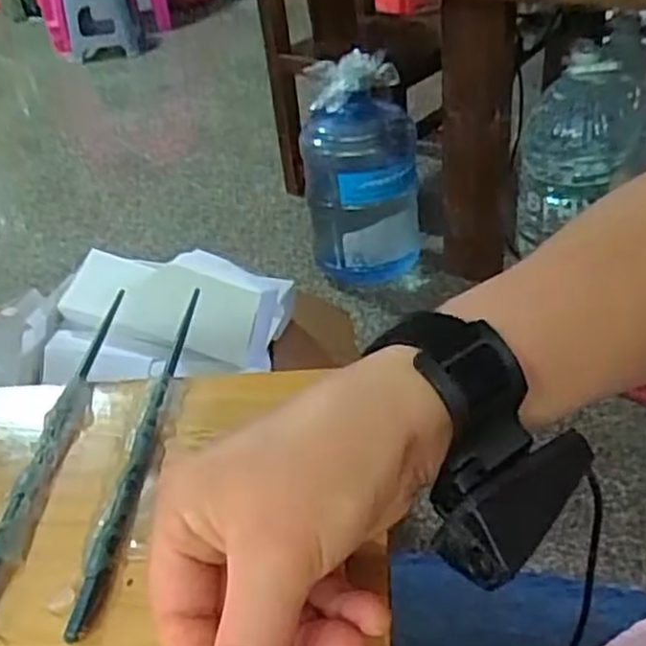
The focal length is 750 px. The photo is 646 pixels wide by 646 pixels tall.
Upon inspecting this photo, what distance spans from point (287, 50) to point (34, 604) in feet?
6.562

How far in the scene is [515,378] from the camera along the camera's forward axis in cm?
26.7

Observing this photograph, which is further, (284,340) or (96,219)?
(96,219)

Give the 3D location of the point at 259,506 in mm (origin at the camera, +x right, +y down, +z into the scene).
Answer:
(-20, 59, 239)

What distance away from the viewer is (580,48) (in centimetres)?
153.1

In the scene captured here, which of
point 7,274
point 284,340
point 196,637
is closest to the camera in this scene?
point 196,637

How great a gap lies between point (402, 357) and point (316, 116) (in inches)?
58.12

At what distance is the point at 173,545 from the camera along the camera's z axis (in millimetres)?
250

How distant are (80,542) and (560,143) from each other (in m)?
1.555

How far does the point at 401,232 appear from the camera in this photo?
1.739 m

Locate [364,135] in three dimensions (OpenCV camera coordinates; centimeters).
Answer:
(9.2, -41.1, 166.3)

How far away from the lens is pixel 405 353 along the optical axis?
0.265 metres

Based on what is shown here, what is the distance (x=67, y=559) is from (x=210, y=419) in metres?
0.095

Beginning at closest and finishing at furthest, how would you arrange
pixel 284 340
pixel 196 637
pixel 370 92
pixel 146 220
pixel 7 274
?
pixel 196 637, pixel 284 340, pixel 370 92, pixel 7 274, pixel 146 220

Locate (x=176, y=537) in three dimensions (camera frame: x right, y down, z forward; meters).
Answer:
(-0.049, 0.072, 0.250)

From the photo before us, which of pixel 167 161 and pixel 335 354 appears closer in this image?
pixel 335 354

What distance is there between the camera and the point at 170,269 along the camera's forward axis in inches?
36.92

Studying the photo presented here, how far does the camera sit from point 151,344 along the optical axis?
989 millimetres

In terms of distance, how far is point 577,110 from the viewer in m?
1.600

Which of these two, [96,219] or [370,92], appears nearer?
[370,92]

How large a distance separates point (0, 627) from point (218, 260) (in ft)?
2.206

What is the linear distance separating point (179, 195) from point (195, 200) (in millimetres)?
78

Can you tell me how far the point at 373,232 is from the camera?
1715mm
